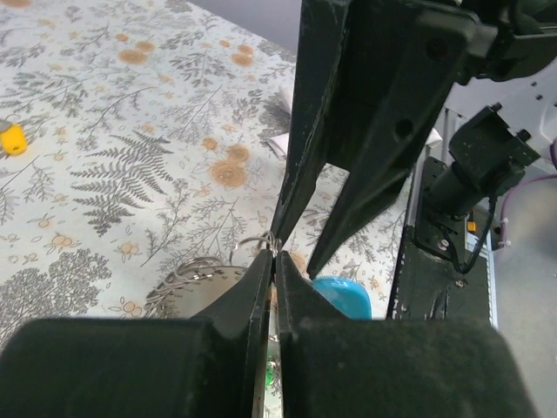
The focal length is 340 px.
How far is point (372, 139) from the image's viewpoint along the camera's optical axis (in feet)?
0.49

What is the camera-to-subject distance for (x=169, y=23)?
1.970 feet

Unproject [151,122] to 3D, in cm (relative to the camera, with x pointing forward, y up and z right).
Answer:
(43.9, 11.9, -16.8)

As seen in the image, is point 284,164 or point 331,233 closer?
point 331,233

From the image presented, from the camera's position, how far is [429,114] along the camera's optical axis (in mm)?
142

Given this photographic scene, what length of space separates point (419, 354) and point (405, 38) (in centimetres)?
14.4

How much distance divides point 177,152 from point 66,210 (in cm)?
14.1

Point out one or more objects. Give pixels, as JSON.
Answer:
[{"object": "thin metal keyring", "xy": [259, 243]}]

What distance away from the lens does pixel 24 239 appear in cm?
30.4

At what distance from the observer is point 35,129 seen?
38.0cm

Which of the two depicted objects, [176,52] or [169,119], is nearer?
[169,119]

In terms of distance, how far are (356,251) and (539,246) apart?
0.32 meters

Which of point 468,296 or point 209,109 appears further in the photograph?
point 209,109

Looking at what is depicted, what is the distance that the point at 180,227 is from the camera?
1.171 ft

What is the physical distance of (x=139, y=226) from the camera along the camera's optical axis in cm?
34.4

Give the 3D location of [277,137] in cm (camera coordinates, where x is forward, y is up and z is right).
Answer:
(47.5, 10.7, -0.5)

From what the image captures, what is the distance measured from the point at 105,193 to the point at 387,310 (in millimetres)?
330

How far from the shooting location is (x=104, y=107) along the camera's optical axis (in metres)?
0.43
